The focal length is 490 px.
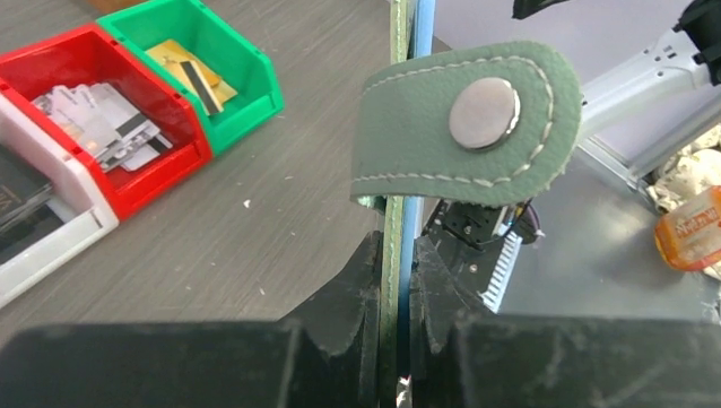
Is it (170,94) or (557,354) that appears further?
(170,94)

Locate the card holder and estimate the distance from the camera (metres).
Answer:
(402,111), 0.097 metres

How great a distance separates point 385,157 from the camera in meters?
0.099

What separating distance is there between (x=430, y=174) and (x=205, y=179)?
513 millimetres

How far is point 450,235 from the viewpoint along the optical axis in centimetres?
65.2

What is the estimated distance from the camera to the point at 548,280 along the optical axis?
67.8cm

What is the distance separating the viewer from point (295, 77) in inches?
27.64

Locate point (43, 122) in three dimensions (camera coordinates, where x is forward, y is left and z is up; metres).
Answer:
(0.450, 0.279, 0.072)

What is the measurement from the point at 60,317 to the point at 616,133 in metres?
0.884

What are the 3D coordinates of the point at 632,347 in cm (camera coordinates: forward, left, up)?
(3.2, -1.9, -1.0)

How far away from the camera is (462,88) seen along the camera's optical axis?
8.8 centimetres

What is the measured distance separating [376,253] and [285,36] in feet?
2.238

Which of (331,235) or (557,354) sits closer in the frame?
(557,354)

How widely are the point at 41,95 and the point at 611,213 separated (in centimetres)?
82.2

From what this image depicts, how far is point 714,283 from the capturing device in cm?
81.5

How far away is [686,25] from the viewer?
48.5 cm

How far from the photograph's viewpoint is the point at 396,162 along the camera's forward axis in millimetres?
97

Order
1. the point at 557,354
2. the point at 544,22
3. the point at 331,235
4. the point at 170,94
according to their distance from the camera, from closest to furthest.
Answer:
the point at 557,354 → the point at 170,94 → the point at 331,235 → the point at 544,22
